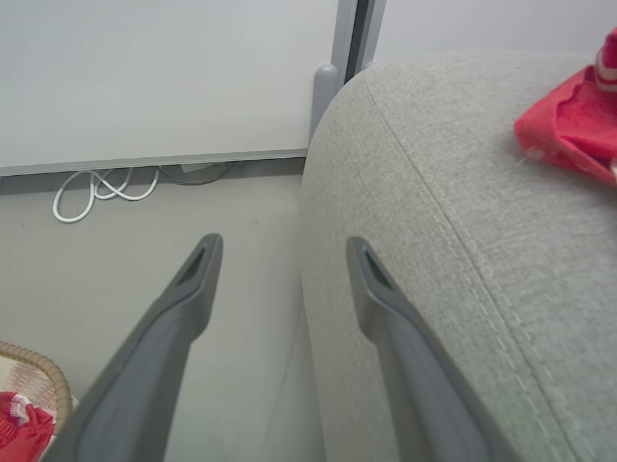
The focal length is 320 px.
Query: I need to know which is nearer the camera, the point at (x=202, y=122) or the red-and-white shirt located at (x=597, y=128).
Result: It's the red-and-white shirt located at (x=597, y=128).
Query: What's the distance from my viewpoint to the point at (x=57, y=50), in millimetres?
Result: Somewhere near 418 millimetres.
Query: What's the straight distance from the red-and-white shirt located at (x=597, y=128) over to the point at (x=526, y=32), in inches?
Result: 22.2 inches or so.
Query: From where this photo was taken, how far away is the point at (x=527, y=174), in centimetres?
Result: Close to 14.7 centimetres.
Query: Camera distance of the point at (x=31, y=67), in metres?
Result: Maybe 0.425 metres.
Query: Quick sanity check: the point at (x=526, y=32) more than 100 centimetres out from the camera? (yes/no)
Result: No
